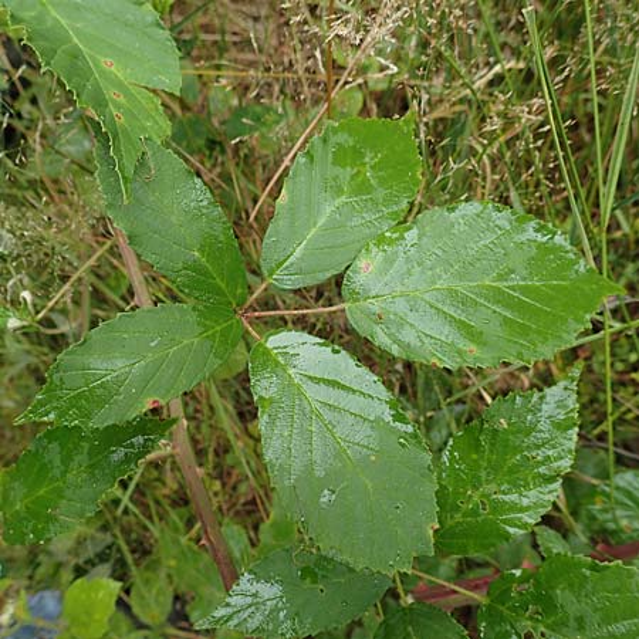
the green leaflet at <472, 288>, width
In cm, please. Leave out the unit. 5.4
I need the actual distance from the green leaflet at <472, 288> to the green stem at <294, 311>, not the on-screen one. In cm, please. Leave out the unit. 6.2
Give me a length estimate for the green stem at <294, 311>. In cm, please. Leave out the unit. 3.6
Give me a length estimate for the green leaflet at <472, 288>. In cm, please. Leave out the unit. 9.2
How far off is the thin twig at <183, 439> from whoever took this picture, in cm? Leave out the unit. 43.3
